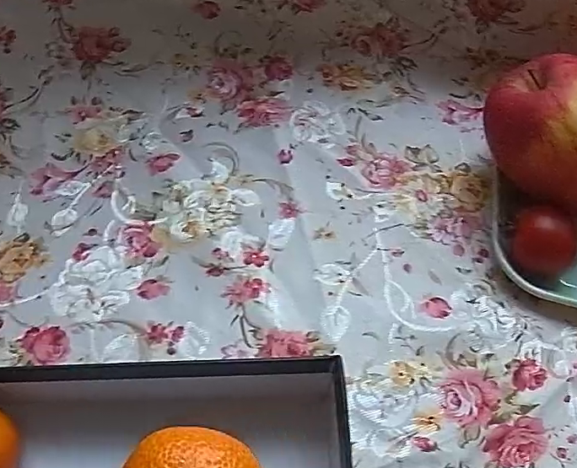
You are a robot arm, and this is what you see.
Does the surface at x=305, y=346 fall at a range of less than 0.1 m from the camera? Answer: no
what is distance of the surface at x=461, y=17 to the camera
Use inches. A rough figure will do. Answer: around 13 in
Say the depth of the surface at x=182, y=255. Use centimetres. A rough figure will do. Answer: around 29 cm
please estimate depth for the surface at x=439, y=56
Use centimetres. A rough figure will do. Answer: around 36 cm
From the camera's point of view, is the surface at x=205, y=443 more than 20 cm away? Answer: no
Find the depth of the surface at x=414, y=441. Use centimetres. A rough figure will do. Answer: around 24 cm
